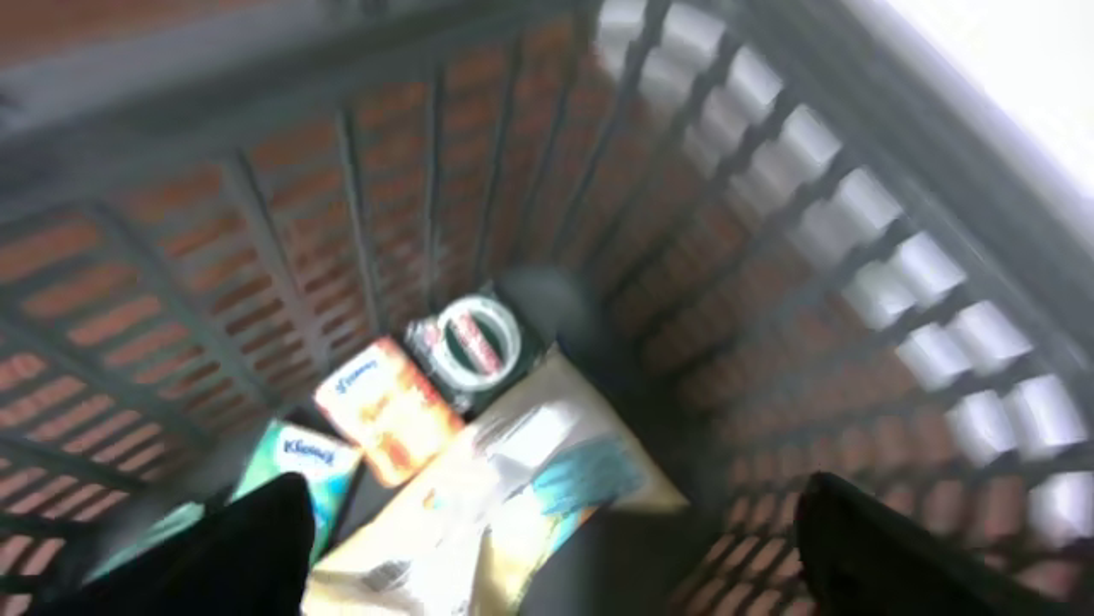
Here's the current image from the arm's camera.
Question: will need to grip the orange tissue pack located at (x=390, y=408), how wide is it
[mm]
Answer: 76 mm.

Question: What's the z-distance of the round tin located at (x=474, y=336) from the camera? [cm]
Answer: 37 cm.

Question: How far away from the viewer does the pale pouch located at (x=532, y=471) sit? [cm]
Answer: 34 cm.

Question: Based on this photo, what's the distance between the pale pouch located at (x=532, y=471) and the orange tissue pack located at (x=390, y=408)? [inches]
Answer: 4 in.

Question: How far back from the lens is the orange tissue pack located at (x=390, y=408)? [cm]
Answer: 33 cm.

